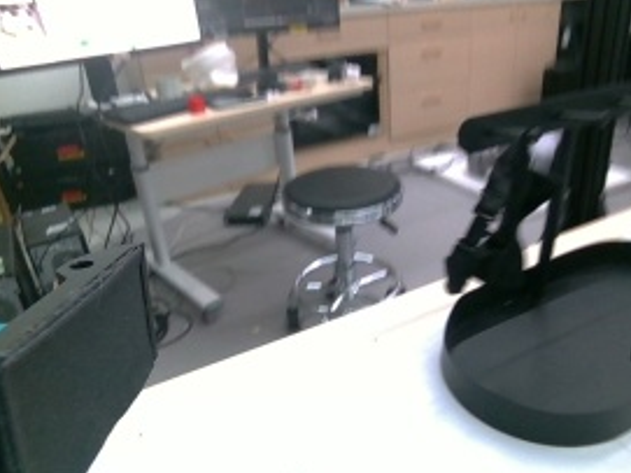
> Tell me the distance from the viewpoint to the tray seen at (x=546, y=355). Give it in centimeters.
Looks like 40 centimeters.
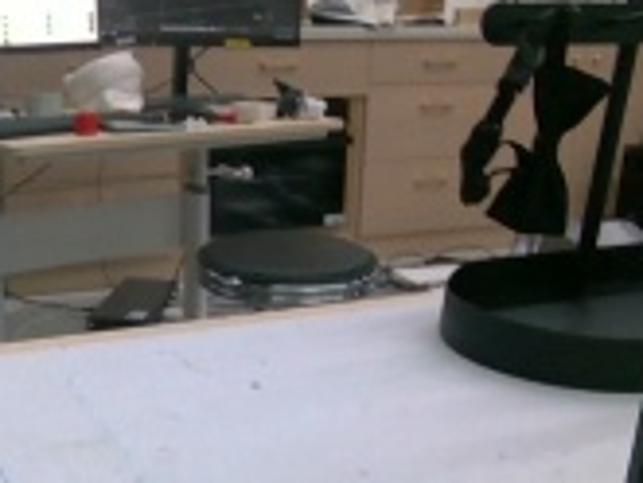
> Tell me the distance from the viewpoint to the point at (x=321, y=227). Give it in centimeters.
Looks like 324 centimeters.
